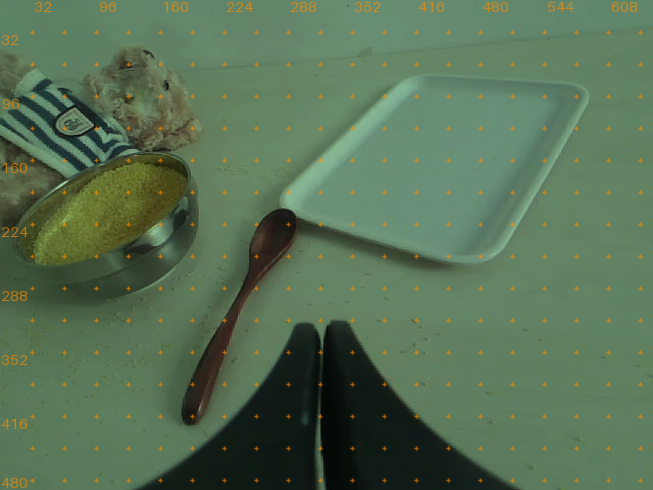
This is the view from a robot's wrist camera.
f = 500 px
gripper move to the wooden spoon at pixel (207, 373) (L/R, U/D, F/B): left 70 mm; down 126 mm; forward 162 mm
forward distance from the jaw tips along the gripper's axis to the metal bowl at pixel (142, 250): 224 mm
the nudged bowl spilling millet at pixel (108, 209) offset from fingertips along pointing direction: 303 mm
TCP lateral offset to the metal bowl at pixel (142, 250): left 124 mm
